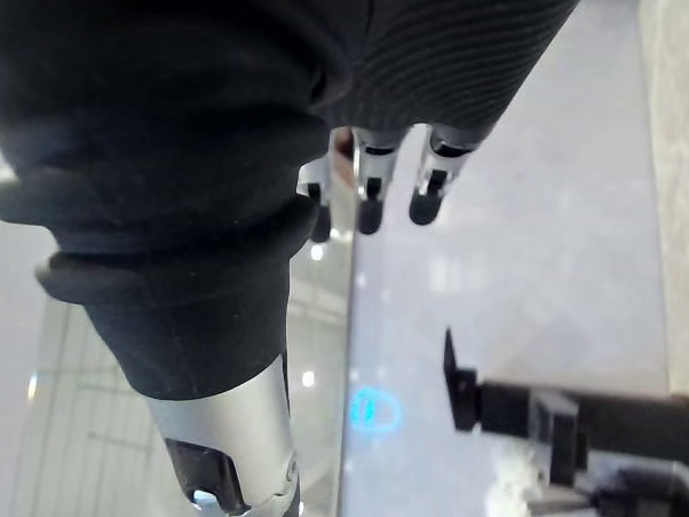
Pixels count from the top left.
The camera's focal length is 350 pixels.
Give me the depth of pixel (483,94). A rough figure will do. 7 cm.
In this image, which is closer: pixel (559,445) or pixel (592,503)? Pixel (559,445).
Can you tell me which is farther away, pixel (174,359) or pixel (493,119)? Pixel (493,119).
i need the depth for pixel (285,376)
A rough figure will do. 8 cm.
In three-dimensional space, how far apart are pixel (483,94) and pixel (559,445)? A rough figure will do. 21 cm.
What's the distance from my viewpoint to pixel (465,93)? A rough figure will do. 7 cm.
